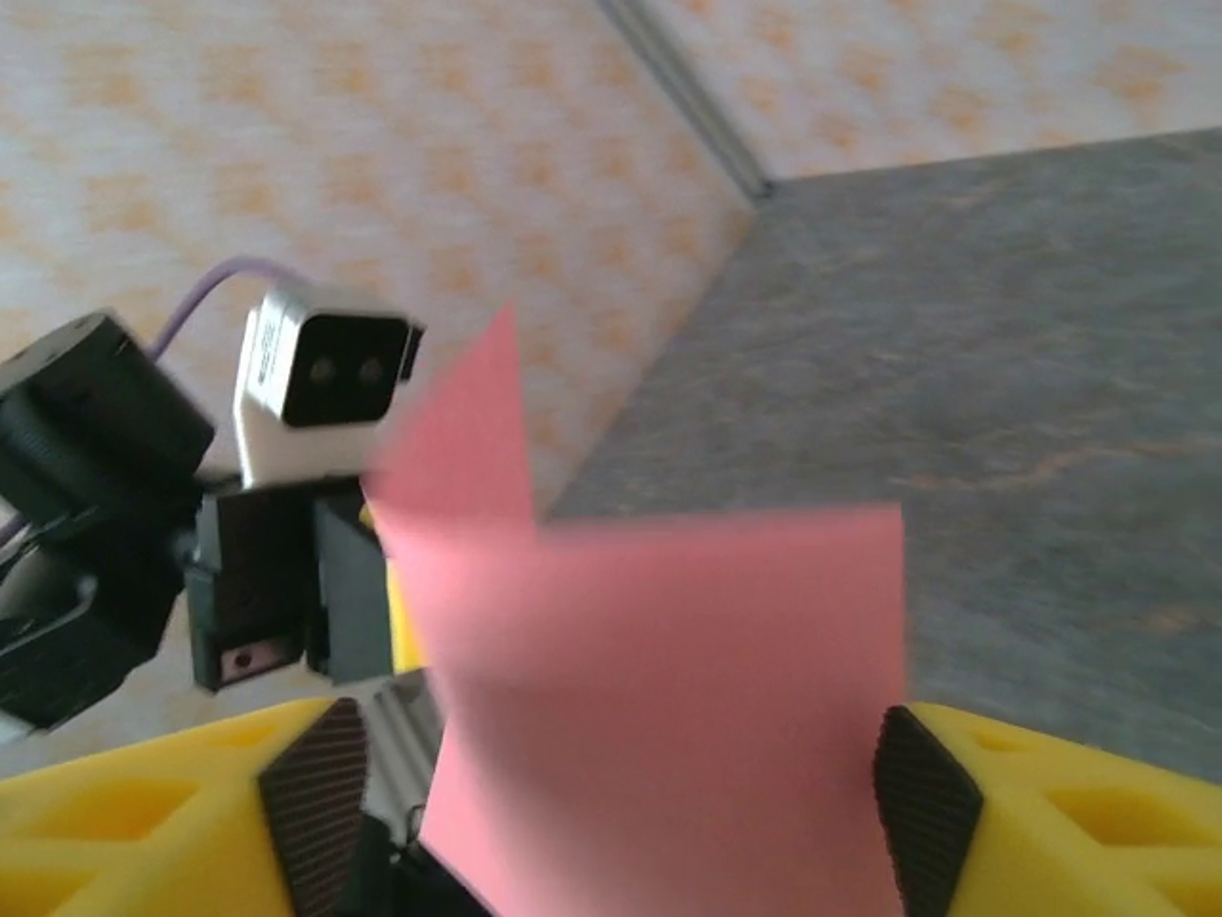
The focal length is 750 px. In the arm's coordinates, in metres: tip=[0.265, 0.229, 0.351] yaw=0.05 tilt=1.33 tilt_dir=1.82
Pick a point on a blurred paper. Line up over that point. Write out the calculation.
Blurred paper: pixel (669, 707)
Going straight down, the gripper lands at: (672, 760)
Error right in the image: about 0.003 m
Error up in the image: about 0.005 m
Image right, in the arm's axes = (cos(yaw), sin(yaw)) = (cos(0.05), sin(0.05)) = (0.999, 0.050)
Image up, in the arm's axes = (-sin(yaw), cos(yaw)) = (-0.050, 0.999)
Move = error right * image right + error up * image up = 0.003 * (0.999, 0.050) + 0.005 * (-0.050, 0.999) = (0.003, 0.005) m
Goal = tip + move = (0.265, 0.229) + (0.003, 0.005) = (0.268, 0.234) m
Length of the move = sqrt(0.003^2 + 0.005^2) = 0.006 m
Lined up before moving (within 0.02 m)? 0.006 < 0.02, so yes
